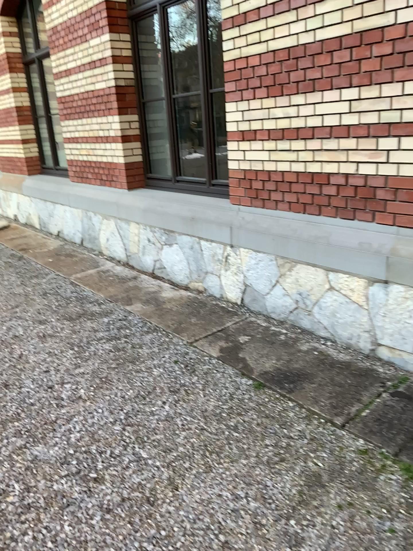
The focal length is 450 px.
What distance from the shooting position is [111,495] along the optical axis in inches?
77.8

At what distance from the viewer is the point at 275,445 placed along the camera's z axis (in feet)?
7.25

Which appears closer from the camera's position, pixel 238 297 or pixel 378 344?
pixel 378 344

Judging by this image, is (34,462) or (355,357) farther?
(355,357)

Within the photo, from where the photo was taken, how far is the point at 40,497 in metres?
2.02

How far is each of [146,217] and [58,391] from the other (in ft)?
7.11

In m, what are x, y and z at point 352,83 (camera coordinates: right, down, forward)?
(0.85, -1.07, 2.63)

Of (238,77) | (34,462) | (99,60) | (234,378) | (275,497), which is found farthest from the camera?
(99,60)

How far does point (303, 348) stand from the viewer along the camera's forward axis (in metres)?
3.03

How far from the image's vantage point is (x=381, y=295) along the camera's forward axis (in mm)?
2727

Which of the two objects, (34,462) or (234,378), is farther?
(234,378)

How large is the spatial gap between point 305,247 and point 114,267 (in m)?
2.38

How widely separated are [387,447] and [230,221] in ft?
6.86

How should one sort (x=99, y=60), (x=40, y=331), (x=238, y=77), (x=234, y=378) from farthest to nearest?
1. (x=99, y=60)
2. (x=40, y=331)
3. (x=238, y=77)
4. (x=234, y=378)

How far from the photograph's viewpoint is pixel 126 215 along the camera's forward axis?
4.76 m

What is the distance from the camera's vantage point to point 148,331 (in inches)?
139

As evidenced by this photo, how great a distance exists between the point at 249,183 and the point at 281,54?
934 millimetres

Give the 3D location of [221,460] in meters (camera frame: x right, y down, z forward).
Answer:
(0.07, 0.89, 2.13)

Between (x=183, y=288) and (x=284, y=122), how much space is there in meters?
1.82

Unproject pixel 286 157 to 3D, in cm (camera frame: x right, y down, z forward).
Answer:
(56, -78, 314)

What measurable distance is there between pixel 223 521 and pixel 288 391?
94 centimetres

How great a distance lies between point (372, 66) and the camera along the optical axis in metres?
2.52

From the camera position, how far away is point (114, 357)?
317 cm
